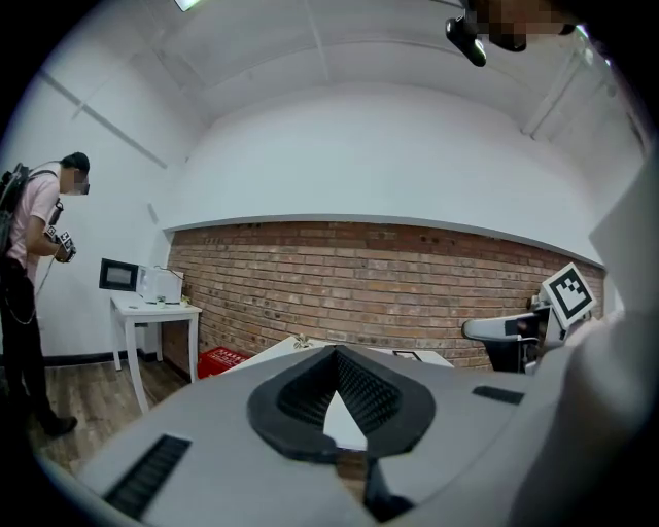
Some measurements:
**Is the spot at [304, 275] more than 180 centimetres from where the picture was taken? (Y/N)**
N

**What's the length of the vector from the spot at [363, 277] to the spot at [359, 160] in centimeters?**
69.6 centimetres

**Guess how far the spot at [432, 141] is from the lens. Answer in centimeters.**
75.3 centimetres

**camera to the spot at [376, 250] distance pls
Answer in centimeters.**
84.7 centimetres

**Give me the direct distance from the spot at [376, 250] to the spot at [432, 141]. Answer in centimeters.**
85.4 centimetres

**What is the depth value of the spot at [363, 277] in centimeters?**
83.2 centimetres

**What's the range from the camera to the spot at [417, 141] in centimeters?**
77.2 centimetres

**distance from camera to the spot at [359, 160] in centimeters?**
81.4 centimetres

